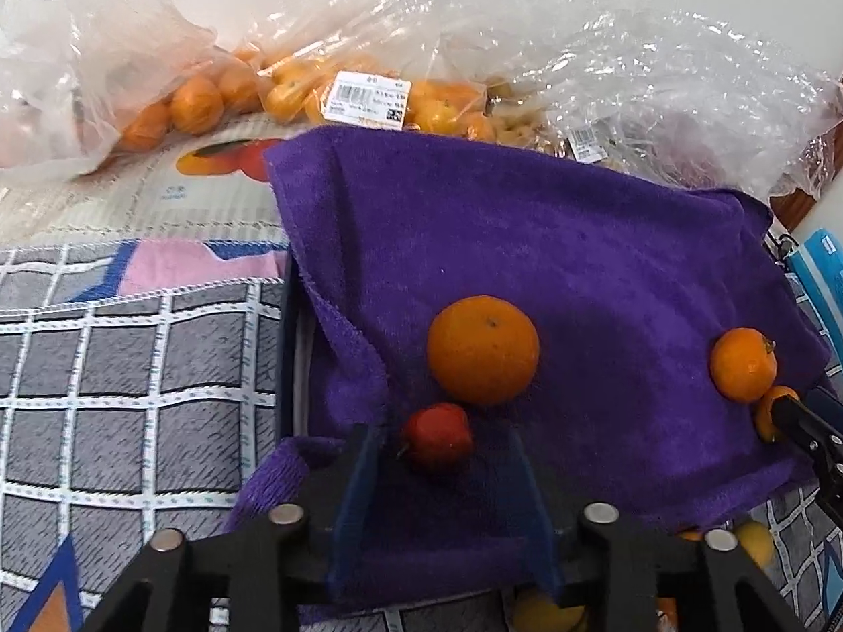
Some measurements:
Q: I'm curious, is the small red fruit at [436, 435] narrower than 0.05 m?
A: yes
Q: For a robot that picked up the small red fruit at [436, 435], which way would it carry it to reach the purple towel at [630, 278], left or right in the frame?
A: right
Q: If the robot picked up the purple towel at [630, 278], which way would it have to carry it in the image to reach the small red fruit at [436, 435], down or up?
A: down
Q: hey, quick one: if someone slid the purple towel at [630, 278] over to the small red fruit at [436, 435], would it be getting closer to the camera or farther from it?
A: closer
